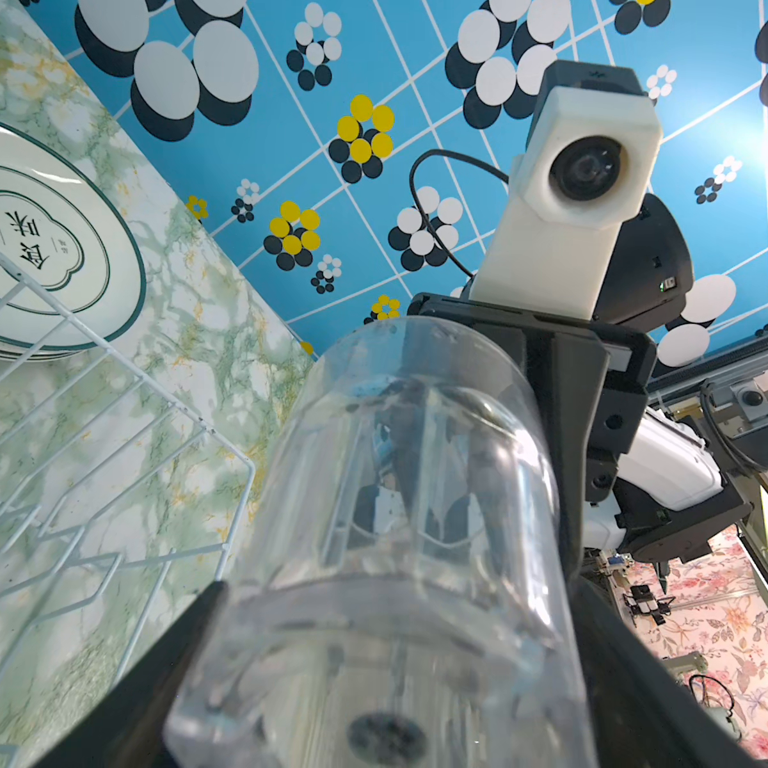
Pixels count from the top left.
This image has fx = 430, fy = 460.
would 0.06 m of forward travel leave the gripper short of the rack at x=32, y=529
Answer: Yes.
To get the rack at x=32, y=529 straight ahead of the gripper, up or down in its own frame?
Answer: Down.
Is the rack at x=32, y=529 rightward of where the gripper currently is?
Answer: No.
